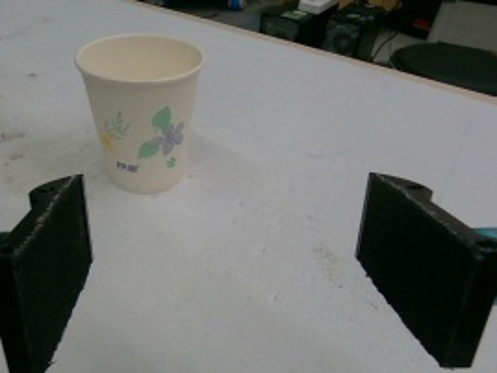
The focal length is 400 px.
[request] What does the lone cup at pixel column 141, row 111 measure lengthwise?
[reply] 0.096 m.
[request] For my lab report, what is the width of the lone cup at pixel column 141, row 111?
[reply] 0.058 m.
